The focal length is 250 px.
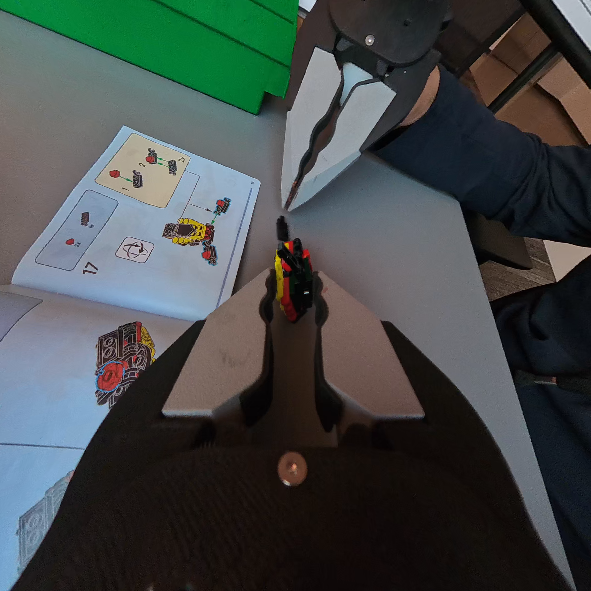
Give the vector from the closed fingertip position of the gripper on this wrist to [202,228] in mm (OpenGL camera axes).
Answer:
(-65, 32, -20)

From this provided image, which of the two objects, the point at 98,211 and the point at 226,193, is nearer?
the point at 98,211

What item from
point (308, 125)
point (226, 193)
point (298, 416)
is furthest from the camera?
point (226, 193)

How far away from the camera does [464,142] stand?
0.277 metres

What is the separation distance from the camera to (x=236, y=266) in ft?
0.558

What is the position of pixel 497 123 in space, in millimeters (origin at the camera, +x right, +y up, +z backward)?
(230, 195, -282)

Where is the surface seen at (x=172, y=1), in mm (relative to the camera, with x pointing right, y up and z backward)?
(-85, 204, -172)

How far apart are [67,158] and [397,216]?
0.911ft

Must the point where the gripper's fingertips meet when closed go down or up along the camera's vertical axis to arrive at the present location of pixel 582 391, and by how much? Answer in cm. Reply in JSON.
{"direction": "down", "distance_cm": 10.3}

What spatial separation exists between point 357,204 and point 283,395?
196 mm

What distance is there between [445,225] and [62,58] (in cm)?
38.4

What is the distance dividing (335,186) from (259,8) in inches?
5.29

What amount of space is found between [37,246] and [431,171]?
0.366 m

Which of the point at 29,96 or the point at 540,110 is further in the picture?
the point at 540,110

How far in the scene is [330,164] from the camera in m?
0.175

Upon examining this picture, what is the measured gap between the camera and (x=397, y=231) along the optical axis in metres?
0.259

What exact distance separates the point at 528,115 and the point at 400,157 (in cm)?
480.6

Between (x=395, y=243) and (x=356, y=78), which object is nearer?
(x=356, y=78)

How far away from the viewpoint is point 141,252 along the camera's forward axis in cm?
14.9

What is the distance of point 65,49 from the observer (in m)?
0.191

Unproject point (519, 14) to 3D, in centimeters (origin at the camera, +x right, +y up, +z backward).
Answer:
(64.0, 80.3, -71.0)

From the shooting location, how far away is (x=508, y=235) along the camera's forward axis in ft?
1.403

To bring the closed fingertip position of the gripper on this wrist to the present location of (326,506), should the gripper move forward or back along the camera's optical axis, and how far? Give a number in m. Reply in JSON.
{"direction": "back", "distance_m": 0.107}

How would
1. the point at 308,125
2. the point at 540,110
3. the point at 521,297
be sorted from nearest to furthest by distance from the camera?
the point at 308,125
the point at 521,297
the point at 540,110

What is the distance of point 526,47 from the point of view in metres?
3.430

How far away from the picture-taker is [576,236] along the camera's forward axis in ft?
1.002

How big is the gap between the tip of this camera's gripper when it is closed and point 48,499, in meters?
0.141
